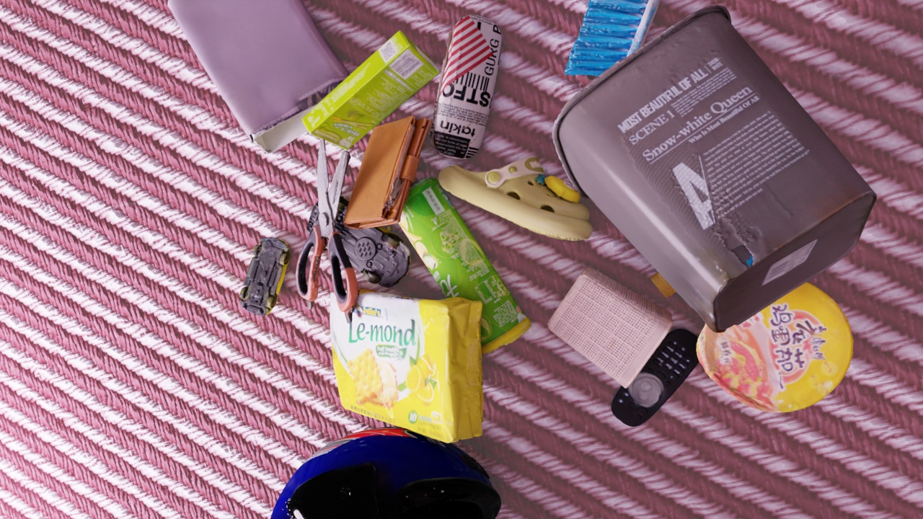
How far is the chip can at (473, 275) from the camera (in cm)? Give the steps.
Edges: (411, 188), (512, 342)
Actual span parallel to the image plane ≈ 22.1 cm
Span in pixels = √((512 - 411)² + (342 - 188)²) = 184 px
Focal length ≈ 660 px
Depth = focal length × actual span / span in pixels = 660 × 22.1 / 184 = 79.3 cm
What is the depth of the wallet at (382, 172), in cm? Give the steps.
Edges: (404, 118), (370, 227)
Actual span parallel to the image plane ≈ 13.4 cm
Span in pixels = √((404 - 370)² + (227 - 118)²) = 114 px
Depth = focal length × actual span / span in pixels = 660 × 13.4 / 114 = 77.6 cm
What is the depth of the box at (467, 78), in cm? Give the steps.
Edges: (481, 16), (451, 157)
Actual span parallel to the image plane ≈ 17.2 cm
Span in pixels = √((481 - 451)² + (157 - 16)²) = 144 px
Depth = focal length × actual span / span in pixels = 660 × 17.2 / 144 = 78.8 cm
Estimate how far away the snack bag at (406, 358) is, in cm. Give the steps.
Edges: (333, 366), (481, 366)
Actual span parallel to the image plane ≈ 17.8 cm
Span in pixels = 481 - 333 = 148 px
Depth = focal length × actual span / span in pixels = 660 × 17.8 / 148 = 79.4 cm
